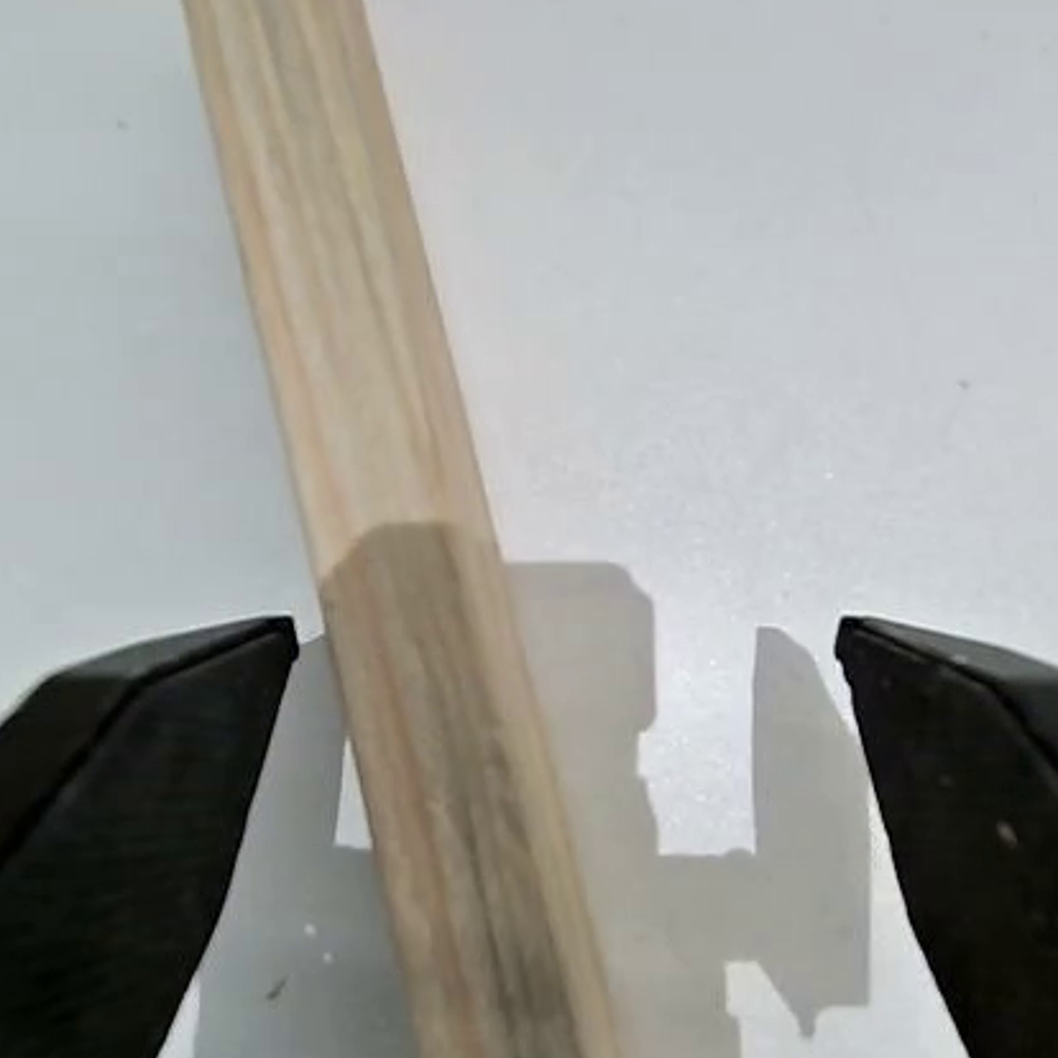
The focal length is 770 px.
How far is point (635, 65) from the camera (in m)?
0.134
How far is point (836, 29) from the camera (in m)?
0.134
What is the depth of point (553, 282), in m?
0.130
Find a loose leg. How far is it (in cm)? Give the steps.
Position in the image: (366, 438)
Endpoints: (312, 564), (489, 521)
Span in the image = √((489 − 312)² + (564 − 521)²) = 182 px
Physical span ≈ 2.2 cm
Distance from the camera = focal length × physical span / span in the image = 770 × 2.2 / 182 = 9.3 cm
